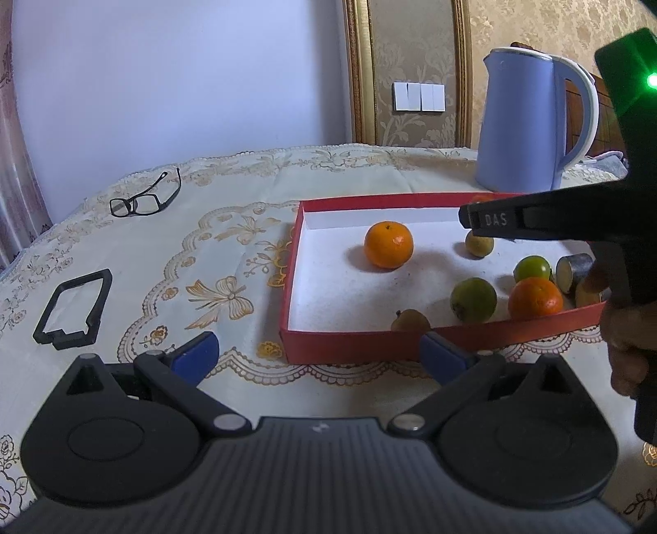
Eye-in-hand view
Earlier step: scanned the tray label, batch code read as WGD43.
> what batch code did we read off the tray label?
WGD43
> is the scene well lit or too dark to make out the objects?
well lit
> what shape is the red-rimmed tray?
rectangular
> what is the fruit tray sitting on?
cream cloth with gold floral embroidery
> Estimate the distance that separates the spot located at column 410, row 321 and the spot at column 469, row 408. Measure in mm.
about 127 mm
